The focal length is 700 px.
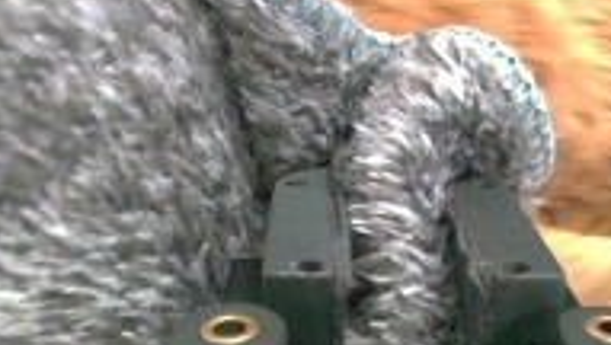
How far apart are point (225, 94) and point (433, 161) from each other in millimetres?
36

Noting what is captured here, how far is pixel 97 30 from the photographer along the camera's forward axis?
10.4 centimetres

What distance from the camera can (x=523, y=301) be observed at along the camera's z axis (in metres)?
0.079

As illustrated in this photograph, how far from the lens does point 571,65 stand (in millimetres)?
177

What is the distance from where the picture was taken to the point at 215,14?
0.112m

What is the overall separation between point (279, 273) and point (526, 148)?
5.7 centimetres

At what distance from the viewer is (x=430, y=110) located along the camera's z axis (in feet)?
0.348

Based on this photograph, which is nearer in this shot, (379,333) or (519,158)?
(379,333)

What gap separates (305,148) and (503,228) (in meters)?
0.039

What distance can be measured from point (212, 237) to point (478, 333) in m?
0.049

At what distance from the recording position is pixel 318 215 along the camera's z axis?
9.3 cm

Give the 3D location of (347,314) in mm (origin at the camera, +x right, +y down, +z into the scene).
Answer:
(6, 19, 91)

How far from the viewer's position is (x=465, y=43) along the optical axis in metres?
0.113

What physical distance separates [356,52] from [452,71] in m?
0.016

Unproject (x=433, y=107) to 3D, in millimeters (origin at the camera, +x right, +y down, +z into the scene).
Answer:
(20, -10, 106)

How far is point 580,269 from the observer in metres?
0.259

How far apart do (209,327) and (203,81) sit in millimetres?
49

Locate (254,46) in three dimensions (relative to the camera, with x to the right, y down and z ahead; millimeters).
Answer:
(-8, -20, 112)

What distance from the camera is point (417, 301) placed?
91 mm
